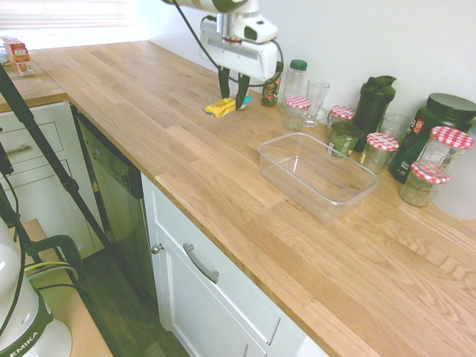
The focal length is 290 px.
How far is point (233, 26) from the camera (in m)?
0.585
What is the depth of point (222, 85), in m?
0.719
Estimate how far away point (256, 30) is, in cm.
57.1
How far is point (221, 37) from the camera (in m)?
0.644
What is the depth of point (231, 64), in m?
0.662
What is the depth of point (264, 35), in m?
0.569
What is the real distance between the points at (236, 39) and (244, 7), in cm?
6.4
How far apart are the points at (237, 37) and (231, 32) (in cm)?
2.1
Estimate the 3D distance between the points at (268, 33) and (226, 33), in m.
0.088
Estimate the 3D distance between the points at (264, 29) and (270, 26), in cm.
2.7
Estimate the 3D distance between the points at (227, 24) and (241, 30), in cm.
3.0
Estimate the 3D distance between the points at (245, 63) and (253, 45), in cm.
5.0
